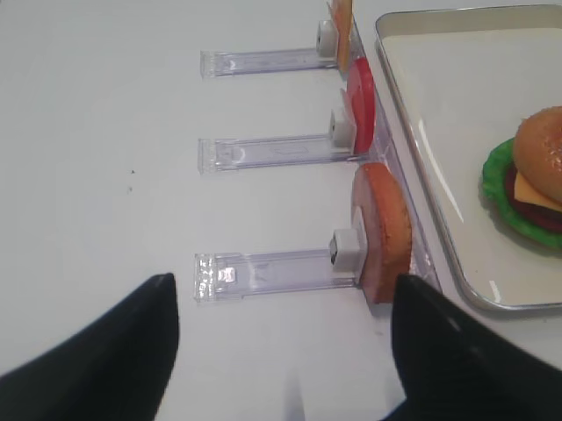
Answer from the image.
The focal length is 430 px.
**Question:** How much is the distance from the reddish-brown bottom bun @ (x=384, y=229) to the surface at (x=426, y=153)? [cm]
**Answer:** 16.7 centimeters

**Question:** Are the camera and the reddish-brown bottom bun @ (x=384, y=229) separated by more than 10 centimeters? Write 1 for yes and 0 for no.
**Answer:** 1

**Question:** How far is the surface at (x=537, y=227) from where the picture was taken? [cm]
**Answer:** Maybe 32.1 centimeters.

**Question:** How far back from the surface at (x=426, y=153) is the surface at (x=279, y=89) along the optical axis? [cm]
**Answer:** I'd say 6.8 centimeters.

